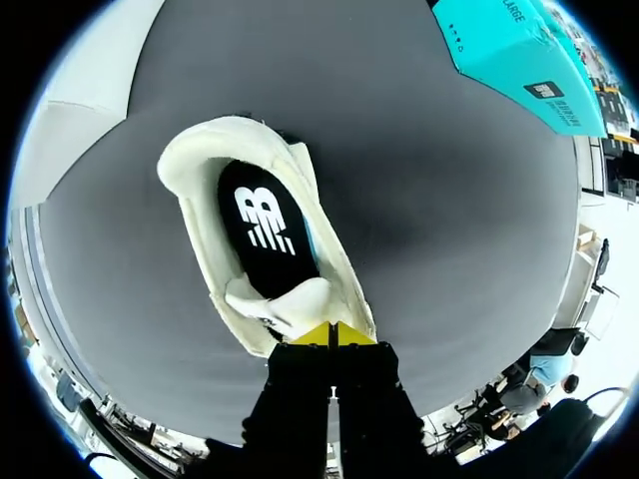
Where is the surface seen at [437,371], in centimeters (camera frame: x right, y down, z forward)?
(18.5, 22.6, 29.4)

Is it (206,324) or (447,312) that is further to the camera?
(447,312)

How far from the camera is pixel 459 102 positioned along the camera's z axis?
0.172m

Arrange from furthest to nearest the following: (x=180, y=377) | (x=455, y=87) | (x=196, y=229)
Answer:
(x=180, y=377), (x=455, y=87), (x=196, y=229)

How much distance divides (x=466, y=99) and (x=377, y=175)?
168 millimetres

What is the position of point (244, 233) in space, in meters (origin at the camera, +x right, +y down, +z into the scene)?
(-0.066, -0.009, 0.144)

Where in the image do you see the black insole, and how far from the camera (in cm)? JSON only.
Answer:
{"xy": [265, 225], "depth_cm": 14.3}

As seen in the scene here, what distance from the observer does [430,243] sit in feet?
0.706

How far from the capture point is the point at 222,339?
20.6 cm

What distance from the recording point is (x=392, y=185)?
0.190m

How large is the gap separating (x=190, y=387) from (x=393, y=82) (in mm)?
504

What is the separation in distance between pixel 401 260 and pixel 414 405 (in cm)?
35.1

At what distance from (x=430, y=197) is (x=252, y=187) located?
172mm

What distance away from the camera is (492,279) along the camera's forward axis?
10.03 inches

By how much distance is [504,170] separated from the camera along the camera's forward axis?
0.681 feet

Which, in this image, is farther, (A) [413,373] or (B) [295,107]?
(A) [413,373]

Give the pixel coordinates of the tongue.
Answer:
[285,300]

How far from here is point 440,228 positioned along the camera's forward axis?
21.2 centimetres

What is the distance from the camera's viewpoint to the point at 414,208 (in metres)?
0.200
